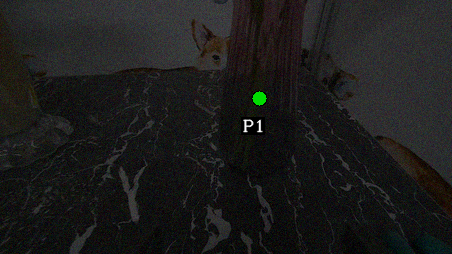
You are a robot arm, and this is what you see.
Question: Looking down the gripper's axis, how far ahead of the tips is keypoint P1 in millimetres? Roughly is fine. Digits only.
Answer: 110

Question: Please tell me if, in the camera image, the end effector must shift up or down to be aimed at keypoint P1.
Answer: up

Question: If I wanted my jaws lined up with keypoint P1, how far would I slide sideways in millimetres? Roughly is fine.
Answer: 5 right

